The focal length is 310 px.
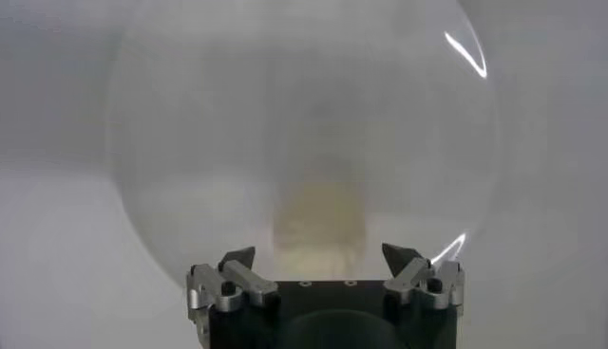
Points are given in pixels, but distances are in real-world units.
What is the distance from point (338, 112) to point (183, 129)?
12.3 cm

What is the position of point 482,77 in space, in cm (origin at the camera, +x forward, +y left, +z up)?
(28.1, -15.9, 9.3)

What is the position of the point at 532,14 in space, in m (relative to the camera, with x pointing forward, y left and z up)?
(0.304, -0.222, 0.163)

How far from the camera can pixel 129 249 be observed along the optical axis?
0.235m

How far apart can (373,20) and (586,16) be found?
9.53 inches

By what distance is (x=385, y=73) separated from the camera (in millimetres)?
267

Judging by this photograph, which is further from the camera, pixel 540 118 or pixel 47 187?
pixel 540 118

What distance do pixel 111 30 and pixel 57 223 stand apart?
0.144 metres

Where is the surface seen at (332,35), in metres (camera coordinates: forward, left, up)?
(0.252, -0.022, 0.117)

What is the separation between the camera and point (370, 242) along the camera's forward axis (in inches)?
10.94

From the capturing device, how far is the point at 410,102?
0.901ft

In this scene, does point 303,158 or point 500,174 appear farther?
point 500,174

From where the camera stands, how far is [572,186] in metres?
0.339

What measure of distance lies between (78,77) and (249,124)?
12.3 cm

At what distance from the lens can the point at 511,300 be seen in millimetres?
338

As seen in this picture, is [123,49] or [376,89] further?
[376,89]

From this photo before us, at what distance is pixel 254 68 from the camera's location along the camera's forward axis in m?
0.242

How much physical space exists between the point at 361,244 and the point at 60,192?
236 millimetres

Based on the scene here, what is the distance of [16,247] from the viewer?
21.8 cm

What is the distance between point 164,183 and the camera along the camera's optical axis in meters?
0.232

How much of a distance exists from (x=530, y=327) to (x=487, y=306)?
0.072m
